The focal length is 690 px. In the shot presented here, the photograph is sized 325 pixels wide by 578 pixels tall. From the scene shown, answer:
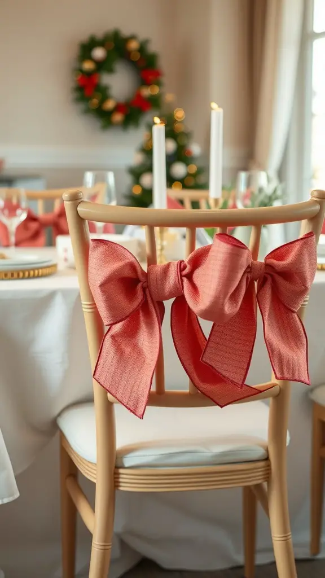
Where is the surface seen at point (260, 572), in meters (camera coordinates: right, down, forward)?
(0.24, 0.69, 1.68)

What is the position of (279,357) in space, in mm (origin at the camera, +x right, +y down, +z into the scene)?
(175, 103, 1029)

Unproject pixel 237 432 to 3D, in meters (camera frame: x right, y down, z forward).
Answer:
(0.14, 0.26, 1.24)

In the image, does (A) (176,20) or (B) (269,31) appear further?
(A) (176,20)

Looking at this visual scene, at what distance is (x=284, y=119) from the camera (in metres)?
4.25

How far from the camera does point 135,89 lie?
16.9 ft

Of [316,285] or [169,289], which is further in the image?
[316,285]

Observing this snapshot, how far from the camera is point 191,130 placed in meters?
5.04

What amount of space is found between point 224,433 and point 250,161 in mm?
3713

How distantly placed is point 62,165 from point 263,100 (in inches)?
60.6

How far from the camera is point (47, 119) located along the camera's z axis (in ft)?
16.3

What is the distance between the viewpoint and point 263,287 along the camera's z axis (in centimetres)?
102

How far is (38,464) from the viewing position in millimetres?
1532

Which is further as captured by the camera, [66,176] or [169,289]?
[66,176]

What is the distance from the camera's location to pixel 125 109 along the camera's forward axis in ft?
16.3

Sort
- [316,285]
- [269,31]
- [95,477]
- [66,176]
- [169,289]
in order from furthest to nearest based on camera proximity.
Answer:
[66,176], [269,31], [316,285], [95,477], [169,289]

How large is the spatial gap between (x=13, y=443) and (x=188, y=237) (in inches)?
24.5

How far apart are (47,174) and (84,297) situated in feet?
13.2

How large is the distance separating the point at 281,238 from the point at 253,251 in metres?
1.99

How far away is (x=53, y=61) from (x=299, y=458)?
13.2 feet

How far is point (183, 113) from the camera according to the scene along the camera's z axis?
191 inches

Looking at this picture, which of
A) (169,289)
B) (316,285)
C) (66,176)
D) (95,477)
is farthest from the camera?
(66,176)

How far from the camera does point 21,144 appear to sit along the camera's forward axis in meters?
4.91
